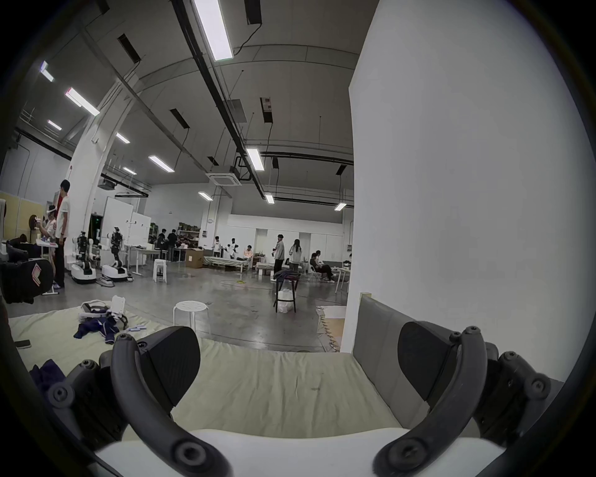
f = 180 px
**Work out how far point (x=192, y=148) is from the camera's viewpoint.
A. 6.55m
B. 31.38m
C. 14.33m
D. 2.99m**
A

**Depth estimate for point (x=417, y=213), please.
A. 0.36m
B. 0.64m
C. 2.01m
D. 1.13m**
B

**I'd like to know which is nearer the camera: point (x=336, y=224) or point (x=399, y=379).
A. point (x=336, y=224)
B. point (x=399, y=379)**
B

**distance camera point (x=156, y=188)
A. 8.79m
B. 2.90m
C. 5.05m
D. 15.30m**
A

